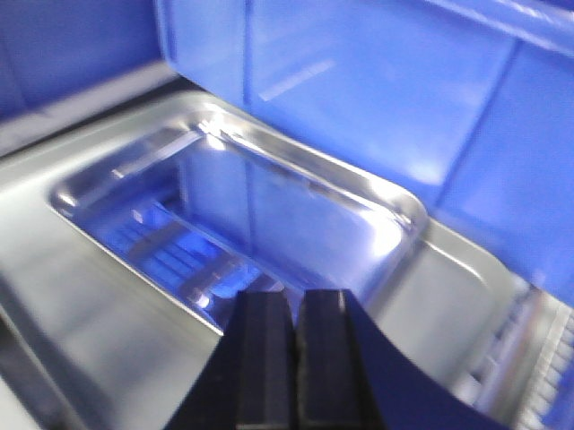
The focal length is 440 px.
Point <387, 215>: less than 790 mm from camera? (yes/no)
yes

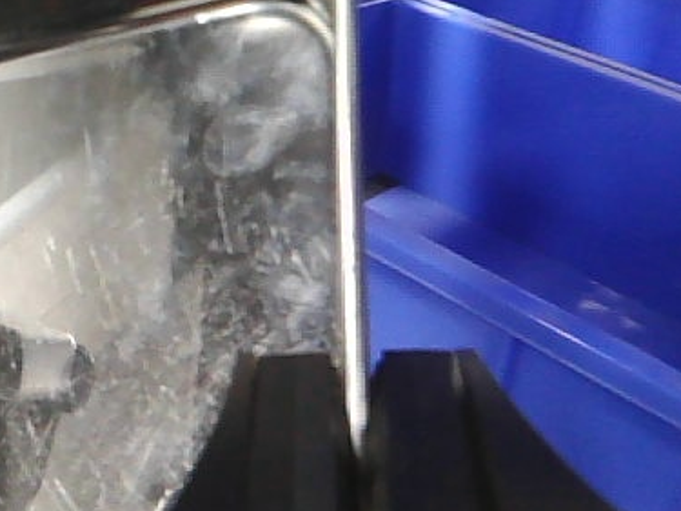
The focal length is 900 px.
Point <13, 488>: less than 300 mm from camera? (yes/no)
yes

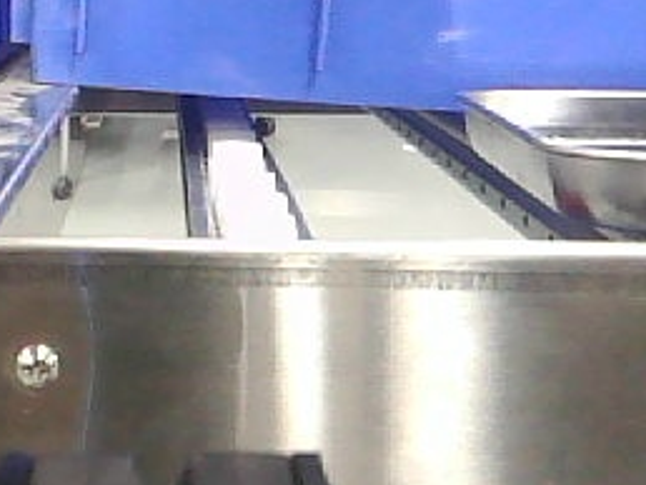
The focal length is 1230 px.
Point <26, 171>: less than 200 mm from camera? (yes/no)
no

